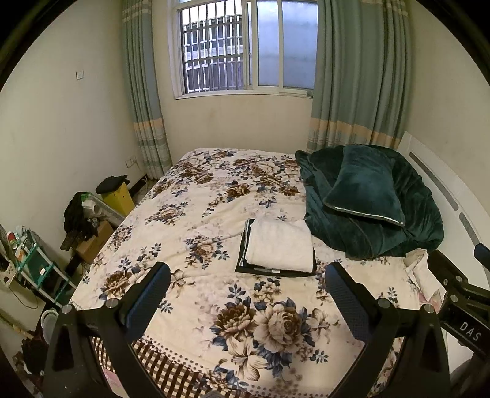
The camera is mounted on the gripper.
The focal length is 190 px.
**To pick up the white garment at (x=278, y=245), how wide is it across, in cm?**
About 22.9 cm.

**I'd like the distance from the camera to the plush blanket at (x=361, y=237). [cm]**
About 65.4 cm.

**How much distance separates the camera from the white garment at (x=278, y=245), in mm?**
About 633 mm.

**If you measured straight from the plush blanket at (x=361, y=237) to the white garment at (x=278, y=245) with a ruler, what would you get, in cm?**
About 35.9 cm.

